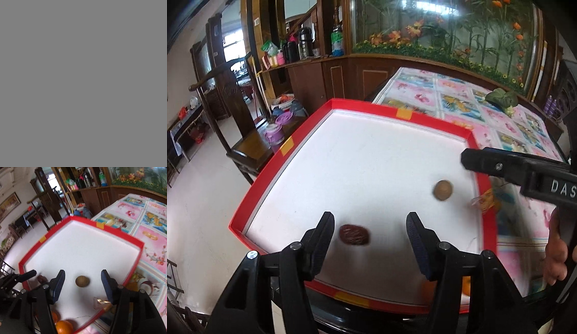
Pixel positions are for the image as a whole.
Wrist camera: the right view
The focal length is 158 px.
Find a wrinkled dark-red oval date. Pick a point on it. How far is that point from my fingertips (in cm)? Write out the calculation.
Where the fingertips would meet: at (370, 215), depth ≈ 13.1 cm
Wrinkled dark-red oval date: at (354, 234), depth ≈ 12.6 cm
Forward = object depth − fingertip depth = 12.6 − 13.1 = -0.5 cm
Right of the fingertips ≈ -1.3 cm
Down from the fingertips ≈ 1.6 cm
Total distance = √(forward² + right² + down²) = √((-0.5)² + (-1.3)² + 1.6²) = 2.1 cm
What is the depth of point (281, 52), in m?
1.023
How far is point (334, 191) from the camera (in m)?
0.169
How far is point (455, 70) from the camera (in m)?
0.953
